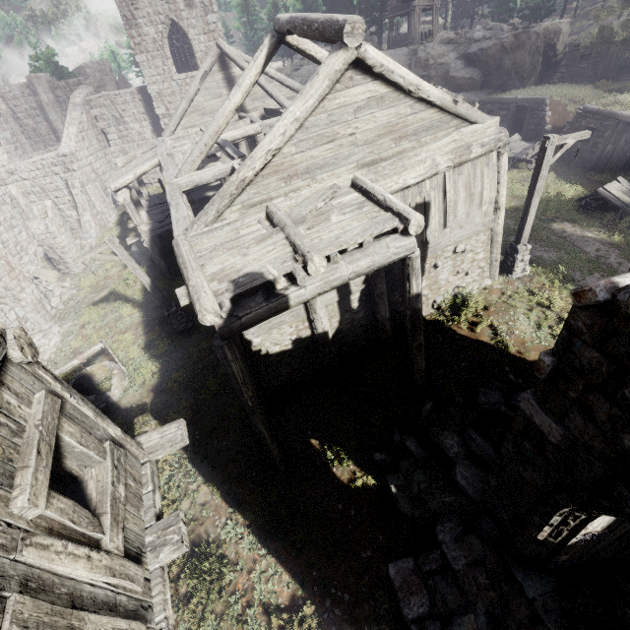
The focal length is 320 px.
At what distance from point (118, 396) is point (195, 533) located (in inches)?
264

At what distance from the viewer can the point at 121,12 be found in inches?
786

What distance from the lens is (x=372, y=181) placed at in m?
8.01

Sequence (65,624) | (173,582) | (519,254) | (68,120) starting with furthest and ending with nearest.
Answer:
(68,120), (519,254), (173,582), (65,624)

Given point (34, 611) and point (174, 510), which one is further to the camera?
point (174, 510)

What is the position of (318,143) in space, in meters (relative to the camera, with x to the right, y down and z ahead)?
(0.08, -3.83, 7.03)

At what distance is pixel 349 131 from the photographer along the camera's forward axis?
716cm

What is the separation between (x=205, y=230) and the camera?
7.04 meters

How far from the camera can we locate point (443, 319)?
444 inches

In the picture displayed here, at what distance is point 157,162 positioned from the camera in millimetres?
13727

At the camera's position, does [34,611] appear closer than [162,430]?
Yes

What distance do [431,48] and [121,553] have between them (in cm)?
3604

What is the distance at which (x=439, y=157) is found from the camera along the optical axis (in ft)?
27.5

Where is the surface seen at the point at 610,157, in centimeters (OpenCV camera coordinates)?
(1593, -851, 1697)

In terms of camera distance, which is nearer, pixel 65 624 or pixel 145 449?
pixel 65 624

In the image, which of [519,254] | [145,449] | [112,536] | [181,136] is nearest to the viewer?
[112,536]

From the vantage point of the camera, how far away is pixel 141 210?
1648 cm

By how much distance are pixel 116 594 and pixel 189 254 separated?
5.38 metres

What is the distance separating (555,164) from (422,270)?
15.2m

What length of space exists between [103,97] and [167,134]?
38.8ft

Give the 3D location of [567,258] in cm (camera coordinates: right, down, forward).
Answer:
(1003, -225, 1252)

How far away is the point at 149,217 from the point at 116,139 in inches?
521

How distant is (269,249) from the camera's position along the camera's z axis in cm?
648
